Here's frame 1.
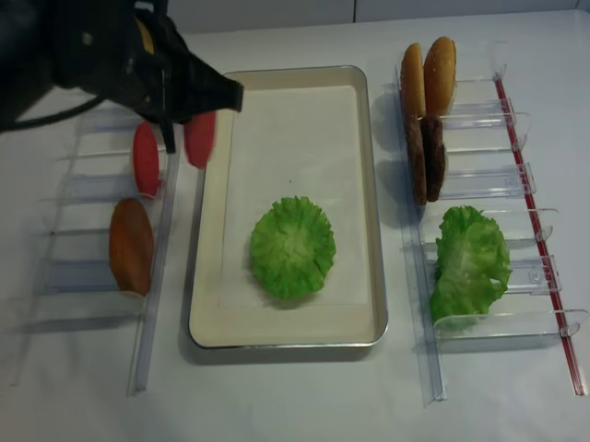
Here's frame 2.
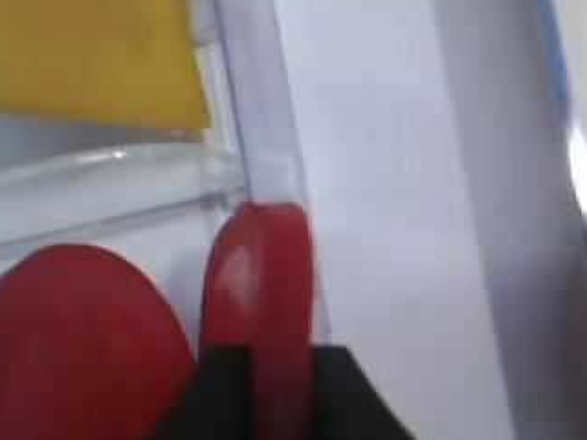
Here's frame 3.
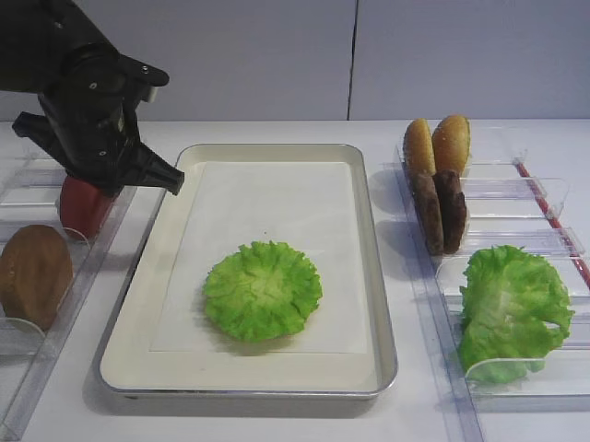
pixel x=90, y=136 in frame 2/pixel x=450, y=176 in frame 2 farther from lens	pixel x=90, y=136 in frame 2
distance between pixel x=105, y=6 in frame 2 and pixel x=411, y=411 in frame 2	9.5 centimetres
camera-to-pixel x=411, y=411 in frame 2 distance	17.3 centimetres
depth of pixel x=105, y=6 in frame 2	16.3 centimetres
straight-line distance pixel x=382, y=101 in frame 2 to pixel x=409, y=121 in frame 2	0.7 centimetres
